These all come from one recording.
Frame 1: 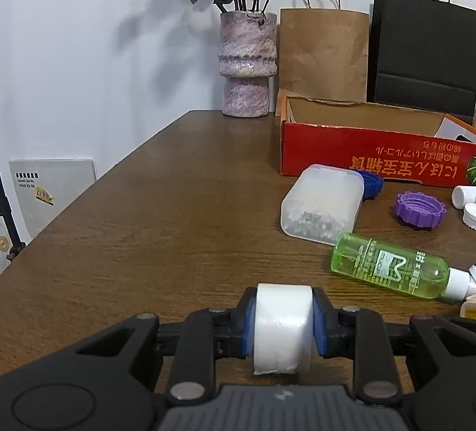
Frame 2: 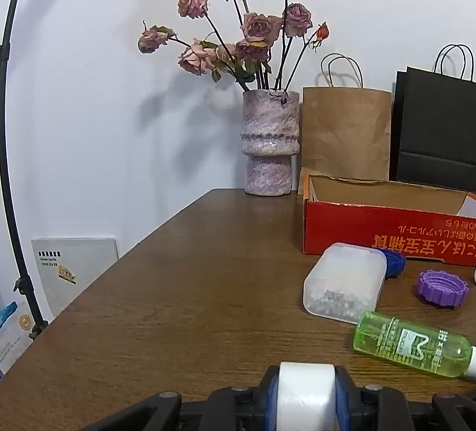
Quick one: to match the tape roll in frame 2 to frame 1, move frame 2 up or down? Up
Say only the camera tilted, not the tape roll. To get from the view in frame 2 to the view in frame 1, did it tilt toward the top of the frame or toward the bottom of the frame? Toward the bottom of the frame
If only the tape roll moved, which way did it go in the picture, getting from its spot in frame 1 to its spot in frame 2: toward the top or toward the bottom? Toward the bottom
